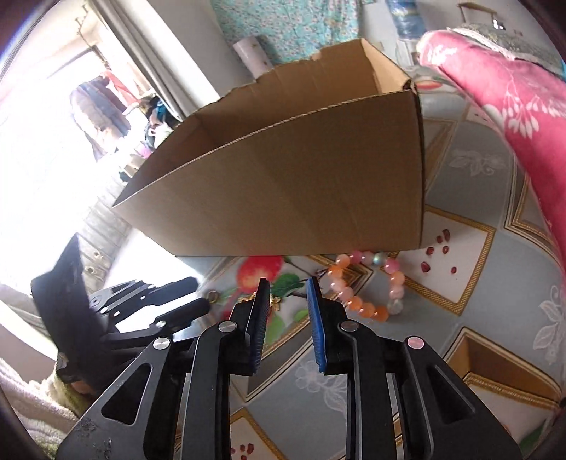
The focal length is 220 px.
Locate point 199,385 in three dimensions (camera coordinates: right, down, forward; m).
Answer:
(-0.026, 0.044, 0.048)

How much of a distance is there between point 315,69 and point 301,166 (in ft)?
0.704

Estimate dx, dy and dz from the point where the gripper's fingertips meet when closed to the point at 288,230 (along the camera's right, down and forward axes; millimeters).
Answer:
(-2, -38, 15)

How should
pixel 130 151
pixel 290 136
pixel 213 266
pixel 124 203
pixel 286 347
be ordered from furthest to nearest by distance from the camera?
pixel 130 151 → pixel 213 266 → pixel 124 203 → pixel 286 347 → pixel 290 136

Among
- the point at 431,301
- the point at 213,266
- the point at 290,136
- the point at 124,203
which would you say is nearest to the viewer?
the point at 290,136

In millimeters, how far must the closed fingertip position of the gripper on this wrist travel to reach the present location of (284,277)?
42

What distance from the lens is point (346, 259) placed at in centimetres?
14.7

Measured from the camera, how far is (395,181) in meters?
0.088

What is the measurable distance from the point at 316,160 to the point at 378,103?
0.037 metres

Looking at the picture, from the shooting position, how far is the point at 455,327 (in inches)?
3.51

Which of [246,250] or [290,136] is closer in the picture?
[290,136]

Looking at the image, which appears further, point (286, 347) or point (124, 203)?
point (124, 203)

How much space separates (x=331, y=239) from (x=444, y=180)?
113mm

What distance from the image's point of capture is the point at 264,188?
0.367 ft

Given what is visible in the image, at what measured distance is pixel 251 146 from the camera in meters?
0.088

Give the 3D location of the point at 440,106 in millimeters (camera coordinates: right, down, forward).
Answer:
(196, -164, 195)

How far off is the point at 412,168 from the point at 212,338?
0.105 metres

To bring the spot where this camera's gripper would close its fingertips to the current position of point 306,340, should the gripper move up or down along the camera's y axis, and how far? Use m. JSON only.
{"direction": "down", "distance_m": 0.035}

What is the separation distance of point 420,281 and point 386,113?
0.104 metres

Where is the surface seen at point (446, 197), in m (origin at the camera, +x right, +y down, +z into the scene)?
(0.123, -0.028, 0.137)

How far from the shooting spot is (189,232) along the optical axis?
18.4 cm

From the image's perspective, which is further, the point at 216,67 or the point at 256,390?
the point at 216,67

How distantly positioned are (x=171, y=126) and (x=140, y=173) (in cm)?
170.4

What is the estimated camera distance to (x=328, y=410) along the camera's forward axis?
0.097m

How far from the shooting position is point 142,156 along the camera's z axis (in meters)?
1.383

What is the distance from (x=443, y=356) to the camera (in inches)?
3.32

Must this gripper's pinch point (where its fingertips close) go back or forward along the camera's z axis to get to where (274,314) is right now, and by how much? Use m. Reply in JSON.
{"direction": "forward", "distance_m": 0.026}
